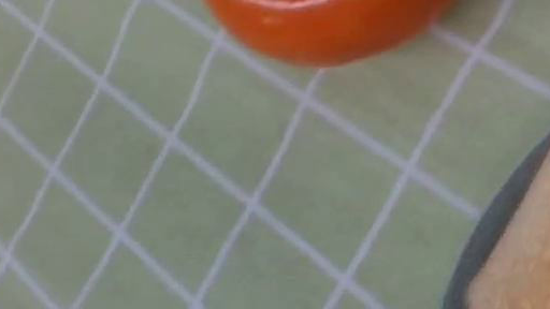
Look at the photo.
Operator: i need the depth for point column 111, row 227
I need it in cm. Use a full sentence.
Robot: The distance between the lens and point column 111, row 227 is 38 cm.
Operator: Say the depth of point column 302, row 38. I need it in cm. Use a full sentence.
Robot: Point column 302, row 38 appears at a camera distance of 28 cm.
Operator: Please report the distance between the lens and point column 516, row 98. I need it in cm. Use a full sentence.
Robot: Point column 516, row 98 has a depth from the camera of 28 cm.
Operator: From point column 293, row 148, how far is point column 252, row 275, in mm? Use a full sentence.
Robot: Measured in 3D, the distance from point column 293, row 148 to point column 252, row 275 is 45 mm.
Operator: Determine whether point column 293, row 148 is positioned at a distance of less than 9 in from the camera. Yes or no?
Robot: no
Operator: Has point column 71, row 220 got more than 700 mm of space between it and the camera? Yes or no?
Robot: no
